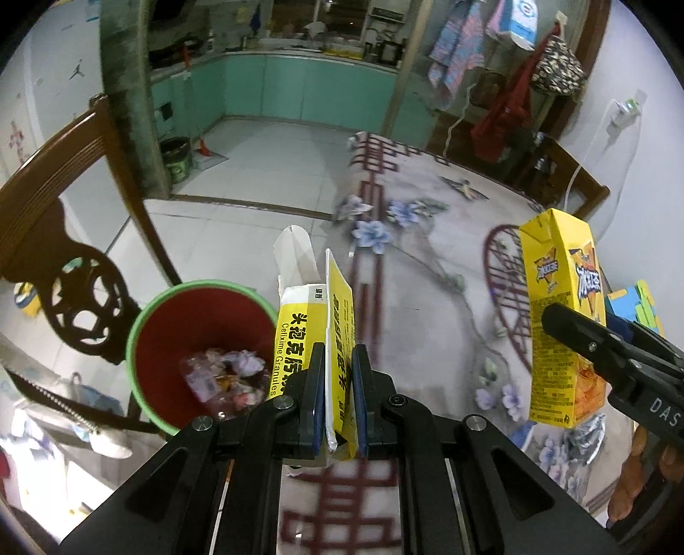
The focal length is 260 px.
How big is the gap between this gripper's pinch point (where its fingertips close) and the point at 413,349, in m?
0.18

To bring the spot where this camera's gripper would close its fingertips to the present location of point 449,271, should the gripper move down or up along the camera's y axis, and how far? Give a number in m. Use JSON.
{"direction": "up", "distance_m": 0.048}

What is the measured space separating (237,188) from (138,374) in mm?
1460

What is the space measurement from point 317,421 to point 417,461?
3.4 centimetres

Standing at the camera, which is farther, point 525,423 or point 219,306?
point 219,306

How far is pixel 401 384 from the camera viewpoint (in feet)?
0.83

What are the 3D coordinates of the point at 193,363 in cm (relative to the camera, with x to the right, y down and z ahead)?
(-27.0, 15.8, 42.3)

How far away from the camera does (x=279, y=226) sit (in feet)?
4.45

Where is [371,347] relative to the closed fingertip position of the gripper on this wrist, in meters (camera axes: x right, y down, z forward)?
(0.036, 0.037, 0.141)

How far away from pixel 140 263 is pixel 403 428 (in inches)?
57.04

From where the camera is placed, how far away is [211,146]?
1768 mm

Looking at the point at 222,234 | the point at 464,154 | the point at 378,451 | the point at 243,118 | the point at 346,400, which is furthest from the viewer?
the point at 243,118

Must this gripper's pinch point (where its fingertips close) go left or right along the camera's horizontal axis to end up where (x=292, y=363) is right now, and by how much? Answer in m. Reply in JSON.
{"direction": "left", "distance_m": 0.021}

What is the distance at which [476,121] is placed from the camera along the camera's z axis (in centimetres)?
84.1

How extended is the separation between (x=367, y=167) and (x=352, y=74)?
2.04 m

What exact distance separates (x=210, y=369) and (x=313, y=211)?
1182 millimetres

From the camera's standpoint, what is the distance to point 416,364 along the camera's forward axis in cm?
26.7

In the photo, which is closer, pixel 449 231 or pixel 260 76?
pixel 449 231

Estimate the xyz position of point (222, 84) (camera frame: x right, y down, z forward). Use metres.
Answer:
(-1.091, -1.861, 1.795)

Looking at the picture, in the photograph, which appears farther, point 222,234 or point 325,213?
point 325,213

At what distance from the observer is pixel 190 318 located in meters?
0.40

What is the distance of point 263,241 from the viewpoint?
50.28 inches

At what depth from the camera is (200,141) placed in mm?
1544

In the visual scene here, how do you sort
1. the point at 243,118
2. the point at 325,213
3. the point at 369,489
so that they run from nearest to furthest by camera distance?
the point at 369,489, the point at 325,213, the point at 243,118

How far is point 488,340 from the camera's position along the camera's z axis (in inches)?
11.90

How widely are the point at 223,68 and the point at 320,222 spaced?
6.302 ft

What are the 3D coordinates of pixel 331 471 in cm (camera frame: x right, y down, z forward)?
(-0.5, 17.2, 19.1)
